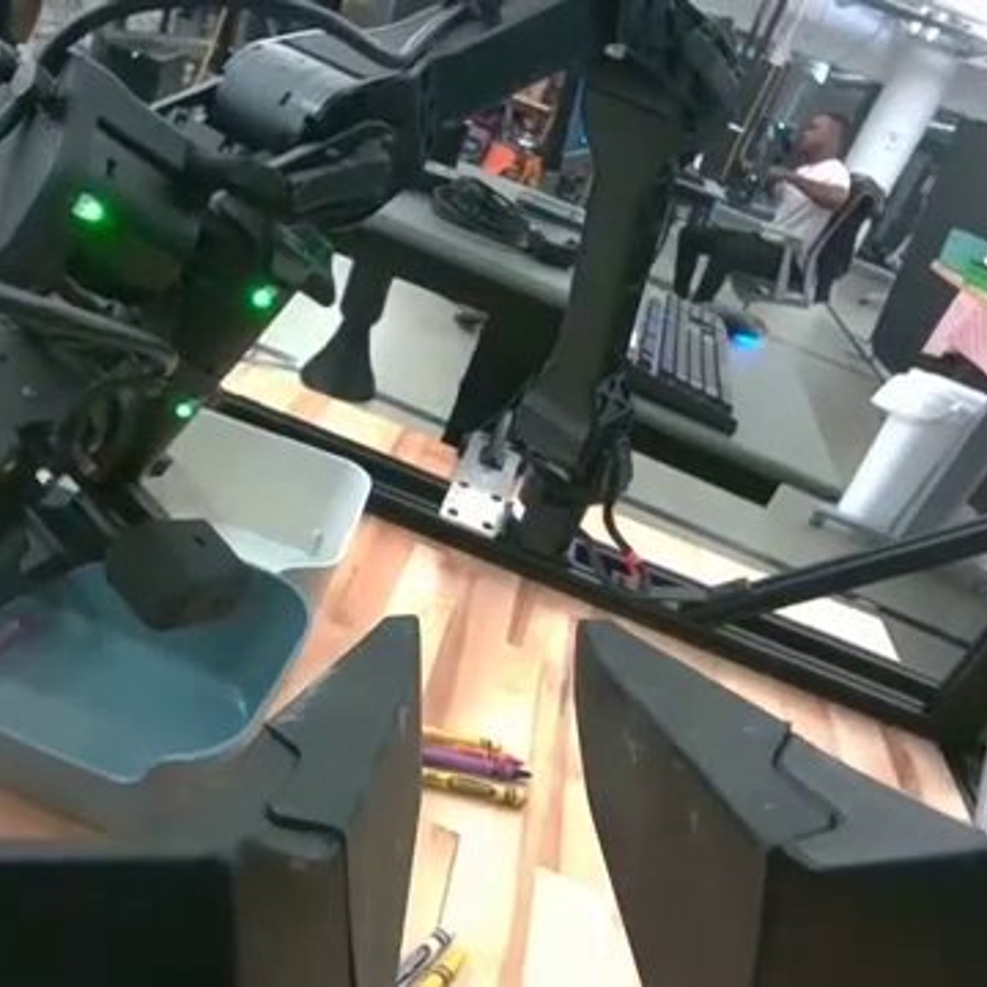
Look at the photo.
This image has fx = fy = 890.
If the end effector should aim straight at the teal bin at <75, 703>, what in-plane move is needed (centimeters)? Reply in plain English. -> Go 19.3 cm left and 20.2 cm down.
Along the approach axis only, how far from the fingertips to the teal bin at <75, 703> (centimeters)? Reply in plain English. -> 30.3 cm ahead.
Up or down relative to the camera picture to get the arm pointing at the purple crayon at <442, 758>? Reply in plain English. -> Down, in the camera frame.
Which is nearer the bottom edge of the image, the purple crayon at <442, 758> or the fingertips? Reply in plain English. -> The purple crayon at <442, 758> is closer to the bottom edge than the fingertips.
